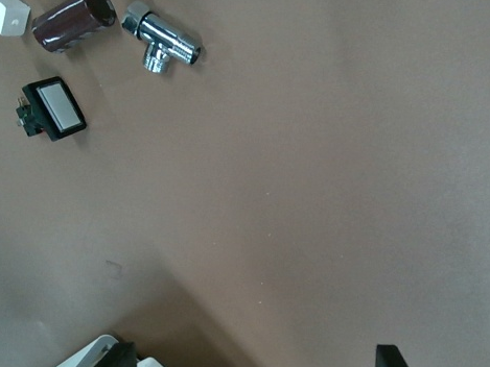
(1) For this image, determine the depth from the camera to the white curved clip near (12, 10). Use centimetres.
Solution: 32.5 cm
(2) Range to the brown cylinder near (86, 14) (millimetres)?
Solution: 298 mm
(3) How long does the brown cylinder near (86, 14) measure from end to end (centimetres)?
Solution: 6.6 cm
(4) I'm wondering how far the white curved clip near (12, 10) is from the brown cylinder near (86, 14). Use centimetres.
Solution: 8.0 cm
